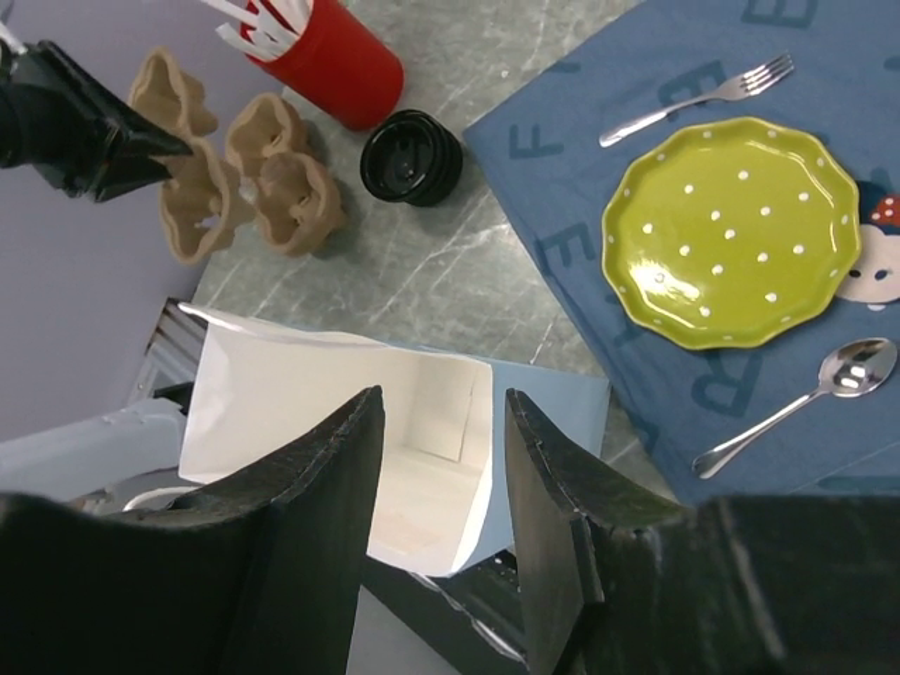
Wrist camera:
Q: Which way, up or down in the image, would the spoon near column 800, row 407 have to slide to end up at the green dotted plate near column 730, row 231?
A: up
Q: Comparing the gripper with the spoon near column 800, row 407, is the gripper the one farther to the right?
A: no
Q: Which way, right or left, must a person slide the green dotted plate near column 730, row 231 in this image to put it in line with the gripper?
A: left
